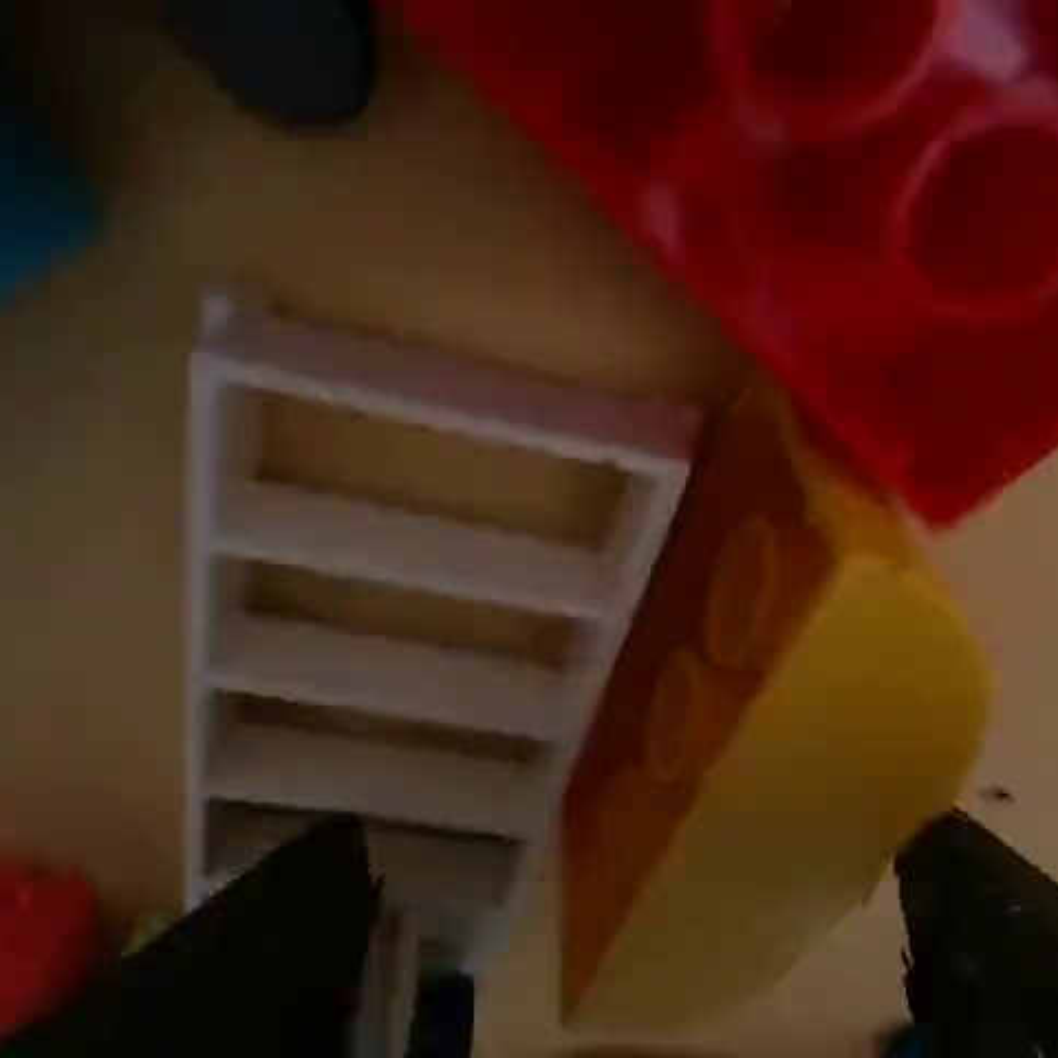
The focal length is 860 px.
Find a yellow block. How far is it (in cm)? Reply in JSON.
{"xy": [781, 781], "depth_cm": 6.5}
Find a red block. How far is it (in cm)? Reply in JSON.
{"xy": [902, 199], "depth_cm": 5.2}
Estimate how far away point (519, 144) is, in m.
0.067
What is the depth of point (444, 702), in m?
0.086
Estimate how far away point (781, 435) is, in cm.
6.7
